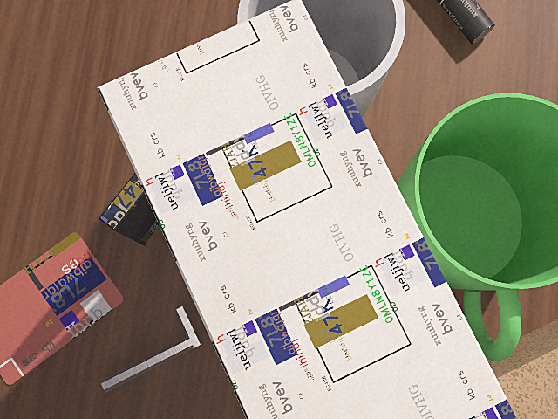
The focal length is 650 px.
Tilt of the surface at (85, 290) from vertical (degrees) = 90
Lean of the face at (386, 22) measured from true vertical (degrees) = 1
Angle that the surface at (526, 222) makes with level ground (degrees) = 86
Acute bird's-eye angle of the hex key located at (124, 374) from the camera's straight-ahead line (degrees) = 64
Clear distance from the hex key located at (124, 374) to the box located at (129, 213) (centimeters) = 4.4
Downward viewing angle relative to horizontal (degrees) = 81
